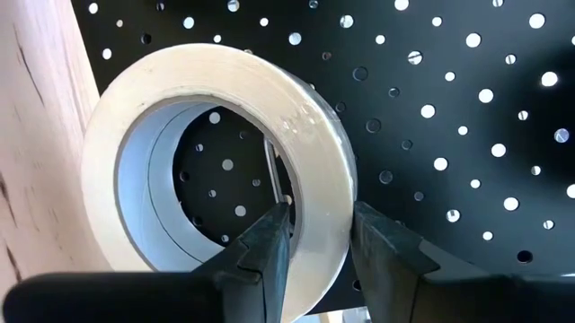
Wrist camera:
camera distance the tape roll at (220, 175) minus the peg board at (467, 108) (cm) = 2.6
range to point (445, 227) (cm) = 13.6
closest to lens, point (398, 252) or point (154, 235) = point (398, 252)
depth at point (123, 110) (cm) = 11.0
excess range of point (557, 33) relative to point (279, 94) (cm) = 2.4
